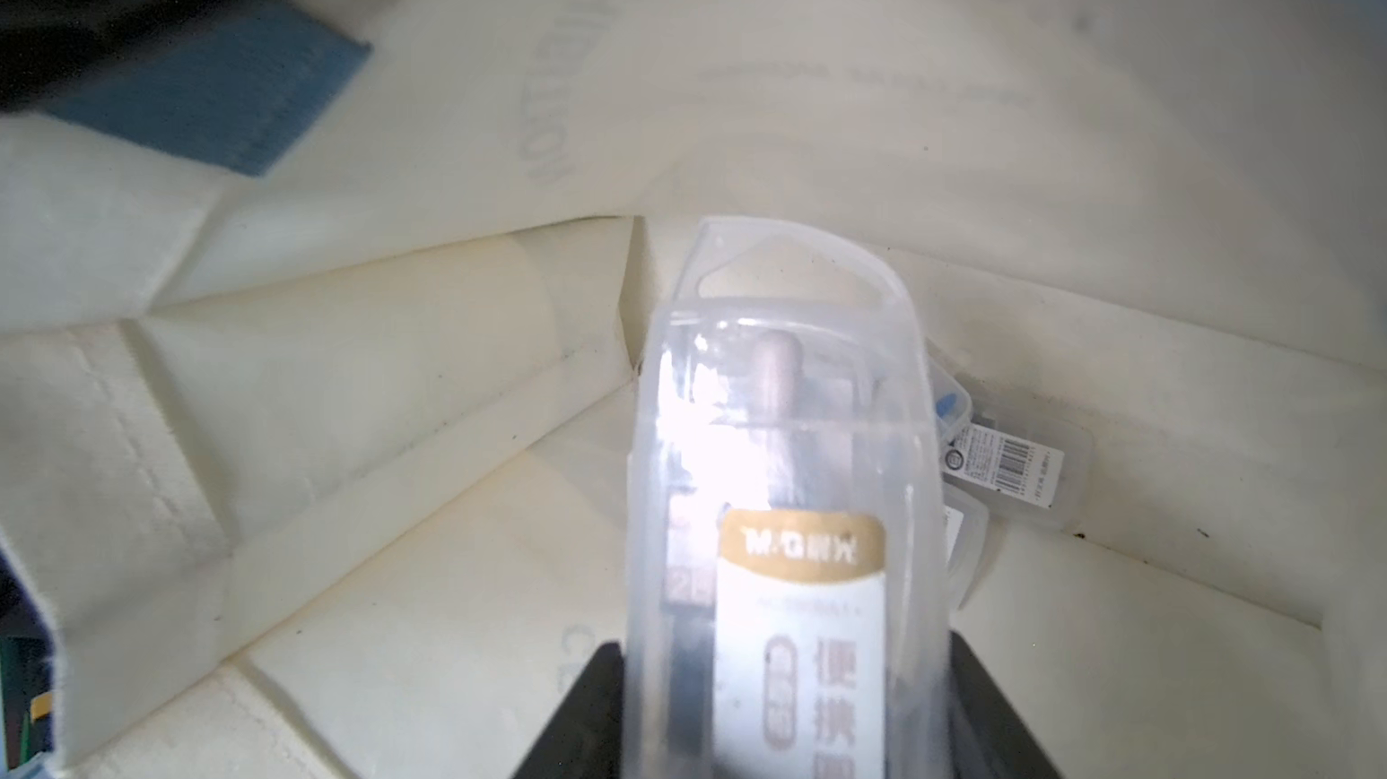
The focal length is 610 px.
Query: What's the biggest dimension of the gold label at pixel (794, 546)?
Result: Estimated 1.9 cm.
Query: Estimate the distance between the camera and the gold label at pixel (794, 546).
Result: I'd estimate 7.0 cm.
